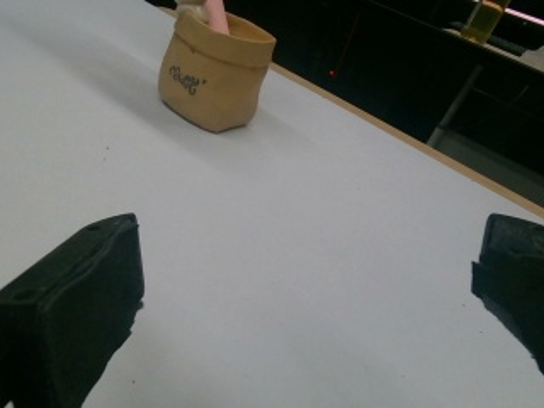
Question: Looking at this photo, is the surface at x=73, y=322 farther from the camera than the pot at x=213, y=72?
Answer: no

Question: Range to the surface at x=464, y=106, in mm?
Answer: about 1509 mm

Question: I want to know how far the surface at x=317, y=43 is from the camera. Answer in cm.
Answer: about 170 cm

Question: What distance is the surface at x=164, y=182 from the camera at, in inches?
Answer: about 9 in

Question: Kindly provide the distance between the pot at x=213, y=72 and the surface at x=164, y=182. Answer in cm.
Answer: about 10 cm

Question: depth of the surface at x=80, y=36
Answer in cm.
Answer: about 38 cm

